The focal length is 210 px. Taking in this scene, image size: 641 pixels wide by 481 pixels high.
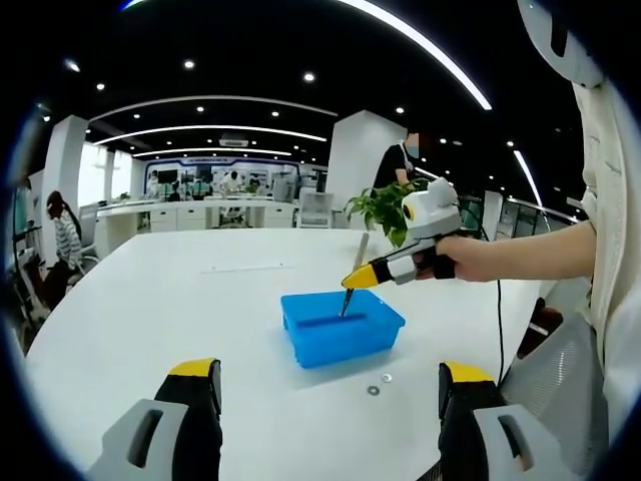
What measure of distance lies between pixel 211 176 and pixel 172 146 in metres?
1.646

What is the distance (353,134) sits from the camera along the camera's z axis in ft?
9.933

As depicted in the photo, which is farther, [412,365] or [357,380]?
[412,365]

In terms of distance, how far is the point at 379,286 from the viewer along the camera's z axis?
0.561 meters

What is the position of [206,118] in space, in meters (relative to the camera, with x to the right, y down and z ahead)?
(-2.652, -3.024, 3.097)

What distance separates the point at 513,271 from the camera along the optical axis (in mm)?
198

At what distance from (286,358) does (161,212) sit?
264.6 centimetres

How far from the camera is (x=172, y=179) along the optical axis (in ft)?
12.324

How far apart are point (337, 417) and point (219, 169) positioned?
5584 millimetres

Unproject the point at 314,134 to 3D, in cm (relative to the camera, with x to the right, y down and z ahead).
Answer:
(-42.7, -305.5, 440.2)

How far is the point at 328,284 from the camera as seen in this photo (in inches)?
20.93

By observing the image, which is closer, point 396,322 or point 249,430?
point 249,430

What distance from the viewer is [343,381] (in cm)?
24.3

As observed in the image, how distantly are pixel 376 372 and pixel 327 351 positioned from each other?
7.8 cm

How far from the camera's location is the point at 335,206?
3418 mm

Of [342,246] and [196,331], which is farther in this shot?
[342,246]

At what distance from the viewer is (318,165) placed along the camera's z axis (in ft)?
16.524

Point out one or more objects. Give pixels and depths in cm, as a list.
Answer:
- small washers (376,388): 23.5 cm
- container (341,326): 35.8 cm
